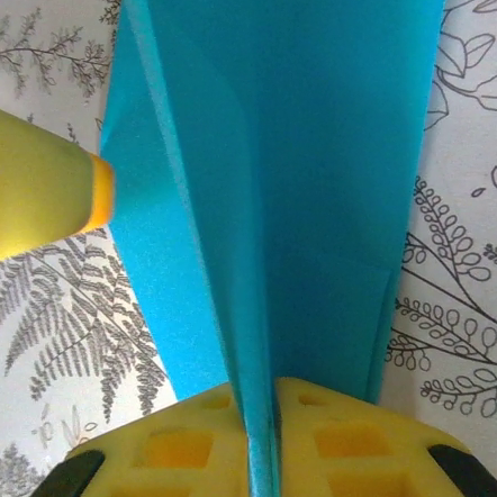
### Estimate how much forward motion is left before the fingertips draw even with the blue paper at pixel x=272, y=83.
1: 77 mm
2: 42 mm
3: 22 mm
3

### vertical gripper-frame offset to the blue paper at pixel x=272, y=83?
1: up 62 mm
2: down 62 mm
1

